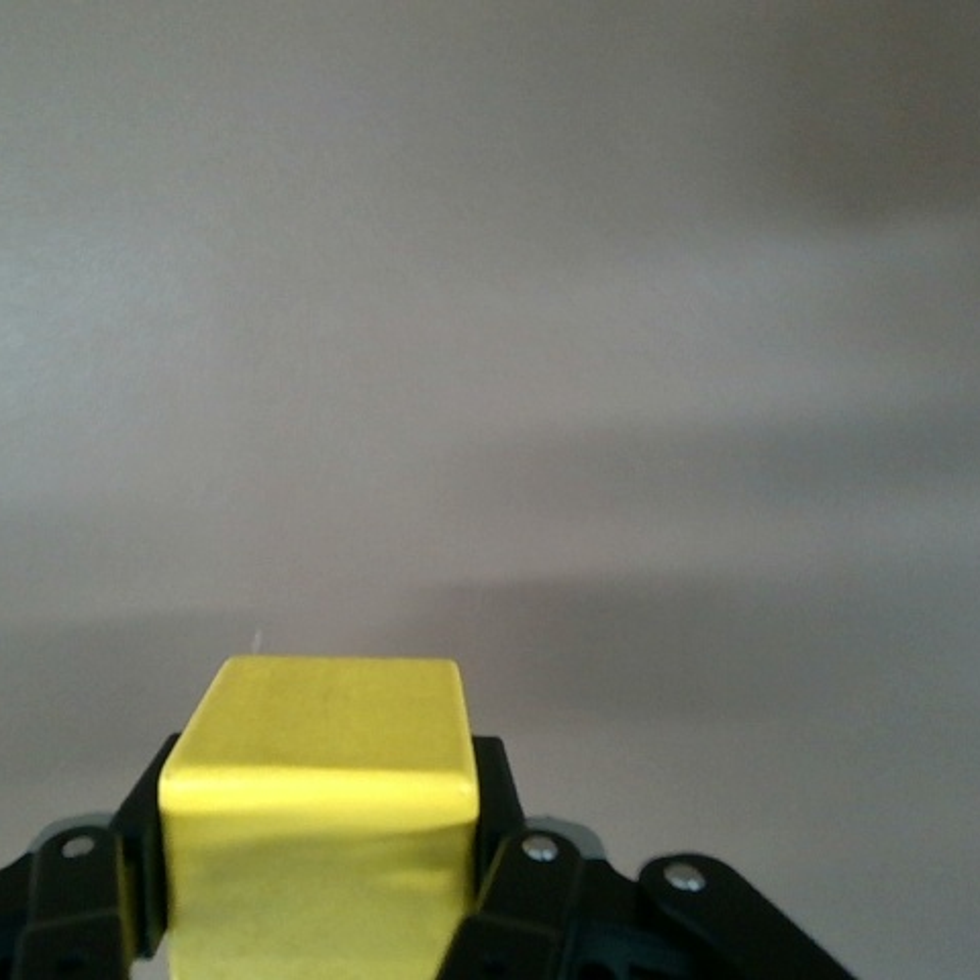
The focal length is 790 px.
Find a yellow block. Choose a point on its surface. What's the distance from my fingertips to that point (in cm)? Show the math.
Where the fingertips would meet: at (339, 780), depth ≈ 16.4 cm
Yellow block: at (319, 776), depth ≈ 12.5 cm
Forward = object depth - fingertip depth = 12.5 - 16.4 = -3.9 cm
Right of the fingertips ≈ -0.1 cm
Down from the fingertips ≈ -1.5 cm
Total distance = √(forward² + right² + down²) = √((-3.9)² + (-0.1)² + (-1.5)²) = 4.2 cm
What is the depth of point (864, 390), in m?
0.281
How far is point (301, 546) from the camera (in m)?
0.295
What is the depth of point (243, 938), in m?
0.128
